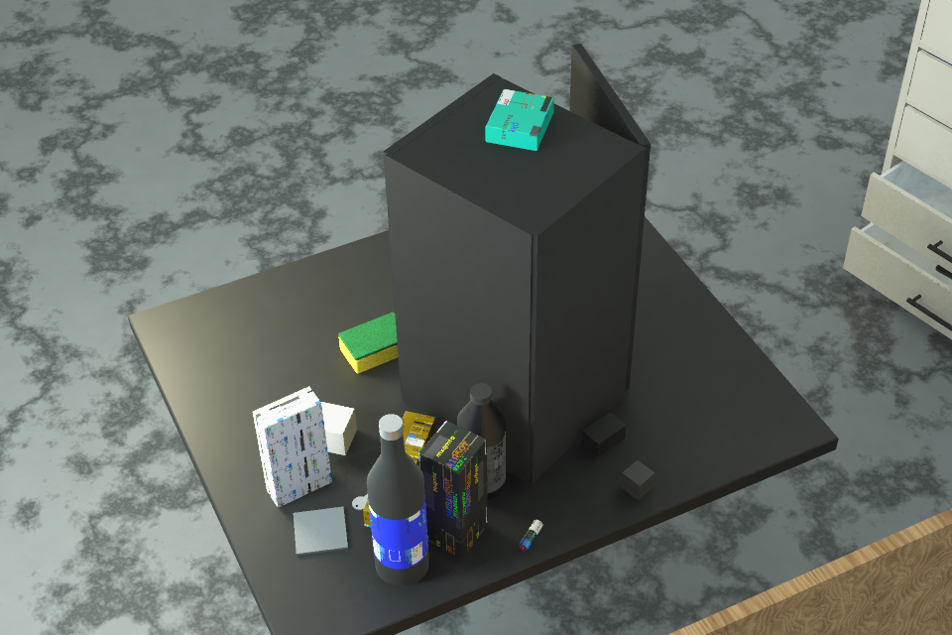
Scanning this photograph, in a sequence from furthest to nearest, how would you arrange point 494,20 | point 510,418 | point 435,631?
point 494,20
point 435,631
point 510,418

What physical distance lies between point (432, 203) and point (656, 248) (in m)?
0.702

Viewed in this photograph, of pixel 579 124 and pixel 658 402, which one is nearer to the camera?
pixel 579 124

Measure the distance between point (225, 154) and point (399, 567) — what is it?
2.007 meters

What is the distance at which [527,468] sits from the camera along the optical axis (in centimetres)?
216.7

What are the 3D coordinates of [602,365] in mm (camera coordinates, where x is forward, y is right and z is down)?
(2187, 186, 71)

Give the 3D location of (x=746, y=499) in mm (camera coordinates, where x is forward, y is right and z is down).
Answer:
(2997, 546, 368)

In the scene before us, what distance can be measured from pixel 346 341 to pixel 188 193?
4.872ft

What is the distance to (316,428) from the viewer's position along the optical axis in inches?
82.57

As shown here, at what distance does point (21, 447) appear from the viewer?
3.120 meters

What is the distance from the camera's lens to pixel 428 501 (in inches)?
80.54

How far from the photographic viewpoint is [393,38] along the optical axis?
4.167m

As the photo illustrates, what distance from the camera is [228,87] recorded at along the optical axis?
157.94 inches

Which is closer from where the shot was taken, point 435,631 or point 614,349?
point 614,349

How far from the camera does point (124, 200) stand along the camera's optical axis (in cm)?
368.3

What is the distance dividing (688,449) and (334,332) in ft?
1.987

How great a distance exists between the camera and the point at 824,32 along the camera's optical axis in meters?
4.158
